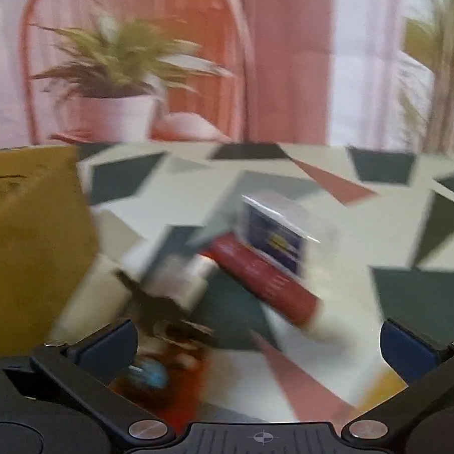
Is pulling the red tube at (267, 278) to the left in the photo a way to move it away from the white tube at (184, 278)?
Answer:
No
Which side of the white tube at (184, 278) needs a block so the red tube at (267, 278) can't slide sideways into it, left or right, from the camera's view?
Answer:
Right
